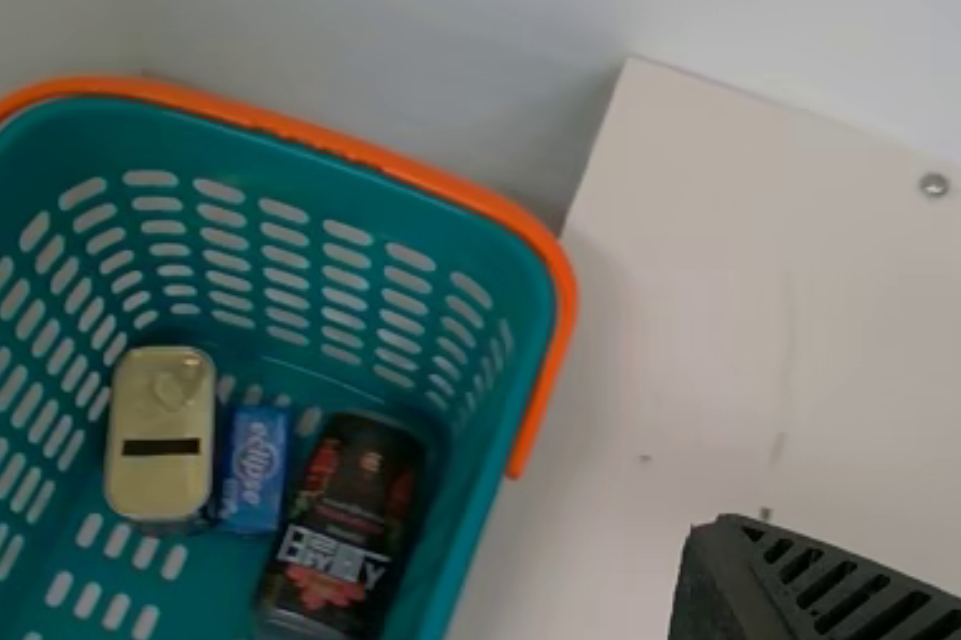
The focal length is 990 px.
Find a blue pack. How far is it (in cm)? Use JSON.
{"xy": [259, 433], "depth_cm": 56.7}
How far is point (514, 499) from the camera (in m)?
0.436
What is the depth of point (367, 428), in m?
0.528
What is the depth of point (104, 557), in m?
0.561
